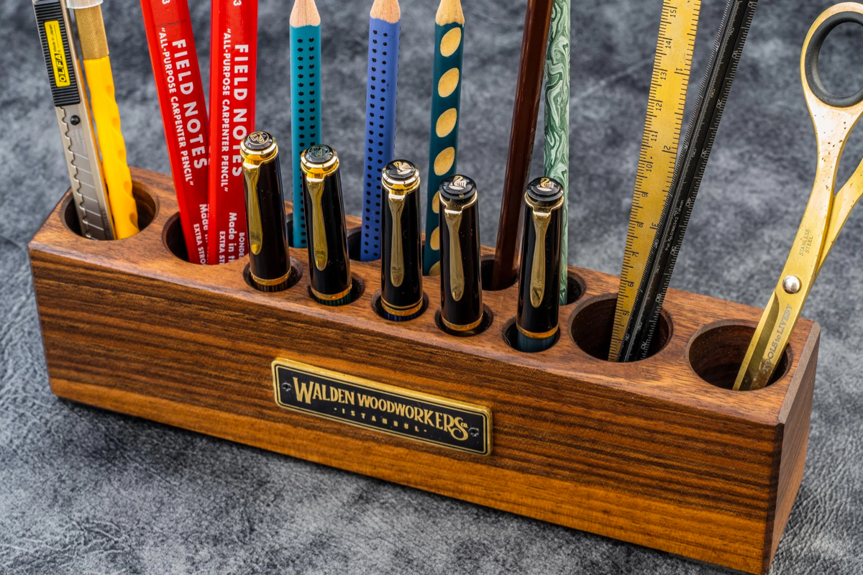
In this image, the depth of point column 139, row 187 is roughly 660 millimetres.
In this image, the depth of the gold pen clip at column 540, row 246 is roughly 573 millimetres.
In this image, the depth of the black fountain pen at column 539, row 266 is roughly 576 millimetres.
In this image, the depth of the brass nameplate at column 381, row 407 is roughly 618 millimetres.
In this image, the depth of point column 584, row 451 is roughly 600 millimetres.
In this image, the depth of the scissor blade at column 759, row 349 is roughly 592 millimetres.
